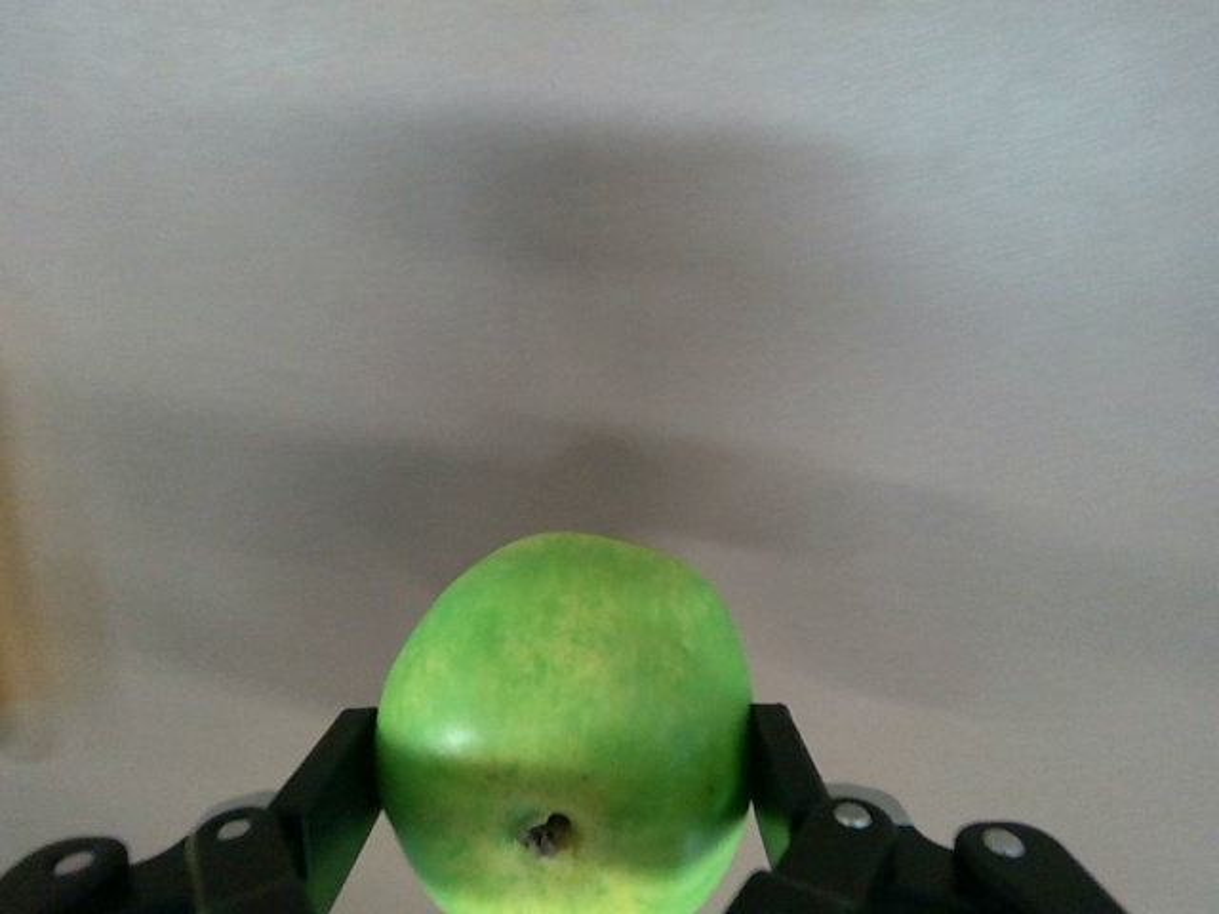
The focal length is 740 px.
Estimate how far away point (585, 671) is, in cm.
12.5
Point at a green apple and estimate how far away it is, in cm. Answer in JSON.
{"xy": [564, 713], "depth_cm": 12.2}
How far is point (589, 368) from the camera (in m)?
0.24
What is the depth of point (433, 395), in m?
0.26
